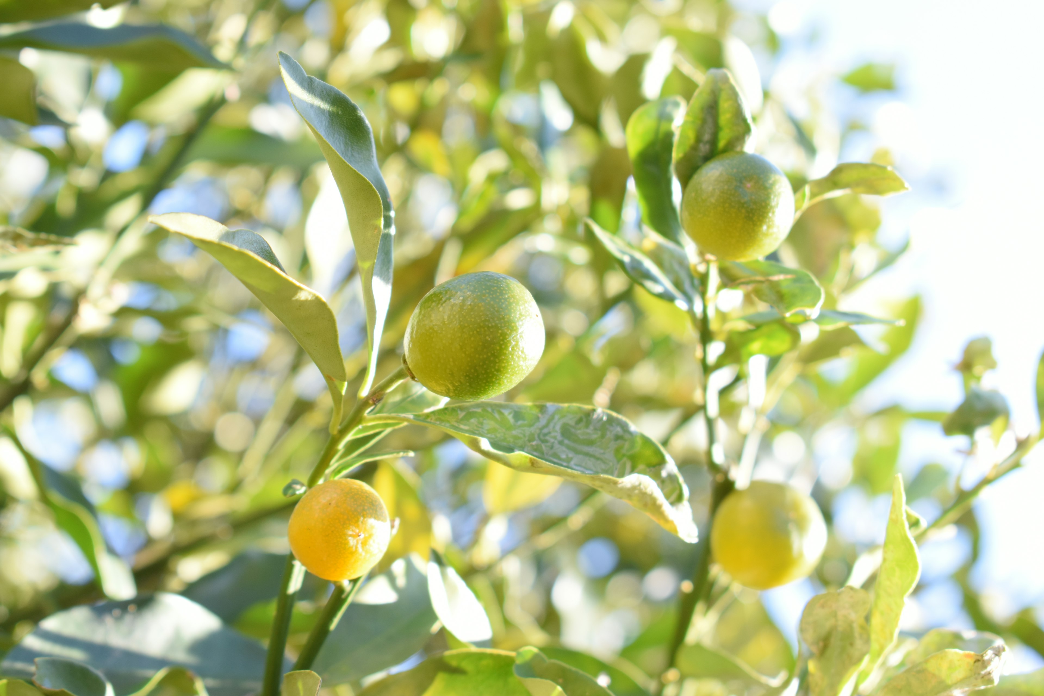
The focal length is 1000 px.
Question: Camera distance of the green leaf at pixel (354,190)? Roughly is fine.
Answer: 20cm

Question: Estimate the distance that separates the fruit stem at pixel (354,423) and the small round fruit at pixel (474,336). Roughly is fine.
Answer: 3cm

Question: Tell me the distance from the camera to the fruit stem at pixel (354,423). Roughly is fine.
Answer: 21cm

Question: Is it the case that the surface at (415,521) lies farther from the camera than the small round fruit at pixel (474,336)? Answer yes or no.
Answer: Yes

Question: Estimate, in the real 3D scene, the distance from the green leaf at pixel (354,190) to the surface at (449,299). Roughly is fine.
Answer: 3cm

